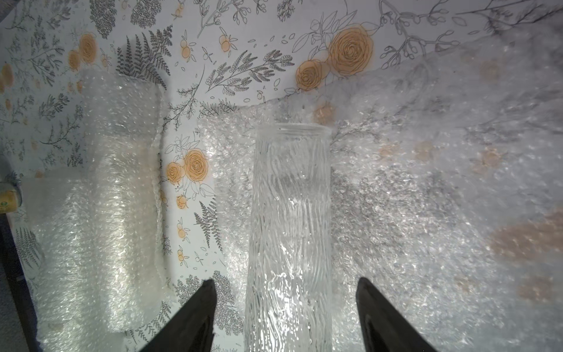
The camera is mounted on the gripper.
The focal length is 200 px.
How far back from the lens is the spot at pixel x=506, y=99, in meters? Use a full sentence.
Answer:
From where the picture was taken, the spot at pixel x=506, y=99 is about 0.150 meters away.
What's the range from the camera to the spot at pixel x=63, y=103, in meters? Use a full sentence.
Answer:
The spot at pixel x=63, y=103 lies at roughly 0.343 meters from the camera.
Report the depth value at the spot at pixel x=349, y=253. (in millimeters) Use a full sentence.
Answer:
The spot at pixel x=349, y=253 appears at a camera distance of 204 millimeters.
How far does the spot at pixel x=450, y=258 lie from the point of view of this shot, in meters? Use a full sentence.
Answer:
Measured from the camera, the spot at pixel x=450, y=258 is 0.175 meters away.
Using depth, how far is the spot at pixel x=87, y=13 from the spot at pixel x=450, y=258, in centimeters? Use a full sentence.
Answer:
The distance separating the spot at pixel x=87, y=13 and the spot at pixel x=450, y=258 is roughly 54.4 centimeters.
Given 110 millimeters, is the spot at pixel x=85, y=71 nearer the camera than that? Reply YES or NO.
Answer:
NO
